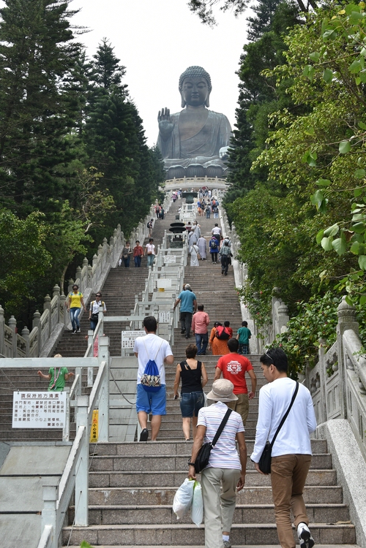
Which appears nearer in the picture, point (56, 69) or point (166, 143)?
point (56, 69)

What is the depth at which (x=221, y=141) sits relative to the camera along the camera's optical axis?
74812 mm

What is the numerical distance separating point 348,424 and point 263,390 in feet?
7.11

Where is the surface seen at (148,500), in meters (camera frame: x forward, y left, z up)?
(7.04, 0.30, -2.00)

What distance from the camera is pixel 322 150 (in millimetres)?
10602

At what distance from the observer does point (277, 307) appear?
1364cm

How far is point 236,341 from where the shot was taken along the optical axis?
903 cm

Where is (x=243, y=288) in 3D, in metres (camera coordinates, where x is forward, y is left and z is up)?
(18.22, -1.37, -0.34)

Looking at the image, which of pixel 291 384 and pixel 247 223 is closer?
pixel 291 384

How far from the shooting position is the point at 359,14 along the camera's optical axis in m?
5.32

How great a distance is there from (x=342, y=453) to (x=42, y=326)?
12.5m

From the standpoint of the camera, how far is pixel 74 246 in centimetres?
2428

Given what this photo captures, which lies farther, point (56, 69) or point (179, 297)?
point (56, 69)

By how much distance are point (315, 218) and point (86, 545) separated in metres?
9.32

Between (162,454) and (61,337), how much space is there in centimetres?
1221

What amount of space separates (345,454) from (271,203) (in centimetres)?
964

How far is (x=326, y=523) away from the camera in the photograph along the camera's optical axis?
6.61m

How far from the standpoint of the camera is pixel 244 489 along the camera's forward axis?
7016 millimetres

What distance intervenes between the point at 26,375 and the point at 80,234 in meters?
11.0

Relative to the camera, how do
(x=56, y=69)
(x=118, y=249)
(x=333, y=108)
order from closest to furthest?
(x=333, y=108) < (x=56, y=69) < (x=118, y=249)

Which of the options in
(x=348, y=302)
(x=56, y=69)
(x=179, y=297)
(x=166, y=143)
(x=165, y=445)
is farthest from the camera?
(x=166, y=143)

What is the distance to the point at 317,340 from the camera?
32.4 ft

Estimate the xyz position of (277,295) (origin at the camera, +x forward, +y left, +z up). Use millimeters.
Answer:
(15359, -1816, -414)
